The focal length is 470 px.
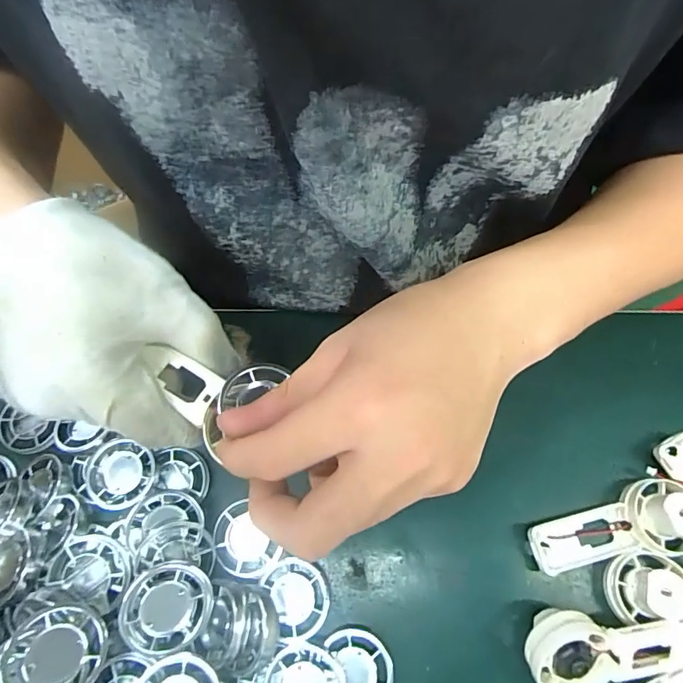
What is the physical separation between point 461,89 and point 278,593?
253 mm

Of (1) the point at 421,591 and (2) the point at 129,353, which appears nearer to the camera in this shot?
(2) the point at 129,353

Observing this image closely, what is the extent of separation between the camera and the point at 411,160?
8.88 inches

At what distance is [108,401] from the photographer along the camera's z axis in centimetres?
18.0

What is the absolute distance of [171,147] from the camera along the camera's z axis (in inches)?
8.38

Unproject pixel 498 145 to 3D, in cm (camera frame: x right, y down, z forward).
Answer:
(6.8, -8.4, 20.1)

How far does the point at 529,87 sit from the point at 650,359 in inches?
7.93

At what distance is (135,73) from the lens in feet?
0.599

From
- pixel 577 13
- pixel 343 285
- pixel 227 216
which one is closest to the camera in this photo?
pixel 577 13

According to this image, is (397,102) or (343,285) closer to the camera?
(397,102)

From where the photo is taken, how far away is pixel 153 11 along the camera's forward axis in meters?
0.161

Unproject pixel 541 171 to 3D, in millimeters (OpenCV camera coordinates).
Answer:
(93, -79, 218)

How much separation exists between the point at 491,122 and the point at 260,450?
16.0cm

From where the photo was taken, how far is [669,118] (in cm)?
23.7

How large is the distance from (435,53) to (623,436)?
24.3cm

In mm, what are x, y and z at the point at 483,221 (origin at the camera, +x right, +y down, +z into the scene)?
(84, -71, 277)

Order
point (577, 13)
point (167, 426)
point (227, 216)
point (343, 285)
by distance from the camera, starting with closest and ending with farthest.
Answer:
point (577, 13)
point (167, 426)
point (227, 216)
point (343, 285)

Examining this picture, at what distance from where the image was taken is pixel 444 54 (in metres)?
0.168

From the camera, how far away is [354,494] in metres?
0.158

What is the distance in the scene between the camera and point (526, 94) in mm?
183

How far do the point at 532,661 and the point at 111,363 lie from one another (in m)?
0.233

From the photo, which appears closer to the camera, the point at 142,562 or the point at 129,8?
the point at 129,8

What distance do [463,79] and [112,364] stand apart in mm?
172
